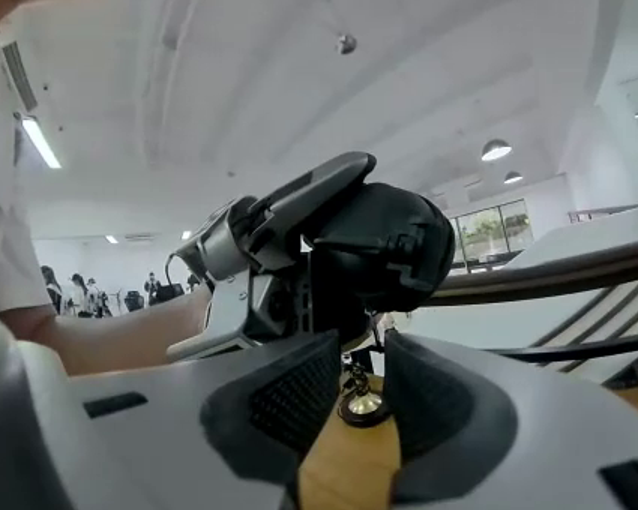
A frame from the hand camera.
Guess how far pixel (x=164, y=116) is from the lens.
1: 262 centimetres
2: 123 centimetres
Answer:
1
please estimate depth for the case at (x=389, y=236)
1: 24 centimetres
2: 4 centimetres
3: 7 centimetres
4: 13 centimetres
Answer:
4
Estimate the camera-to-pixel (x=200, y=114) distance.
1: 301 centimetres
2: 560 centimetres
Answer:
1
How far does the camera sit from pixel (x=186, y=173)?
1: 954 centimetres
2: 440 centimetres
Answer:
2
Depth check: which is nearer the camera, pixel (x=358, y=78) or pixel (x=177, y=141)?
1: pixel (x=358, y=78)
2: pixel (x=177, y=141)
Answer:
1
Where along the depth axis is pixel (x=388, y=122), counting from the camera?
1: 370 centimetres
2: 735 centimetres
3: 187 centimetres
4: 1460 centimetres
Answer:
1
